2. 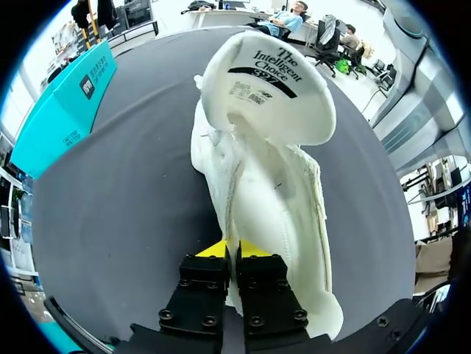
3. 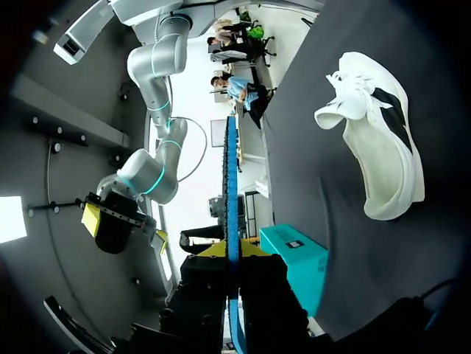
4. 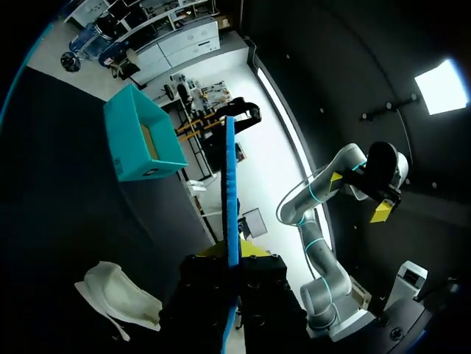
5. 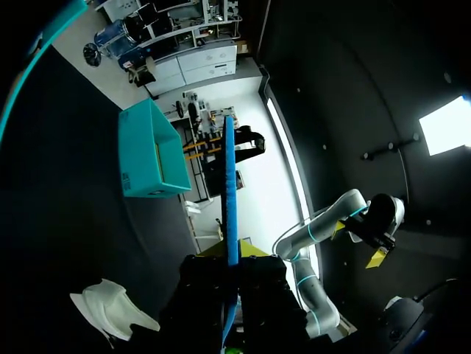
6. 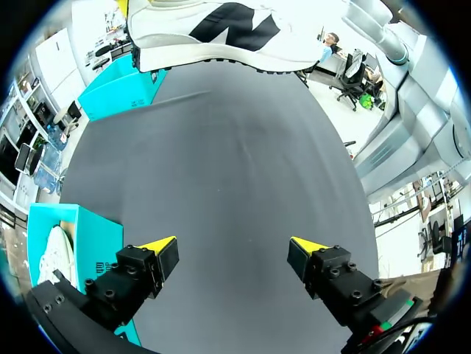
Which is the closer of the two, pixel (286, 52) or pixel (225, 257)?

pixel (286, 52)

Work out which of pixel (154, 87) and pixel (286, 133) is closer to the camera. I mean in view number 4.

pixel (154, 87)

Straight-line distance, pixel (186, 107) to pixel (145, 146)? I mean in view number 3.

about 130.5cm

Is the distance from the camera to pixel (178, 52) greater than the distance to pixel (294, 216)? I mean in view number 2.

yes

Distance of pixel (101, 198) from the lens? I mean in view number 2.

about 16.7cm

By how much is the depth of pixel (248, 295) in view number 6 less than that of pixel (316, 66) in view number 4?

180.0cm

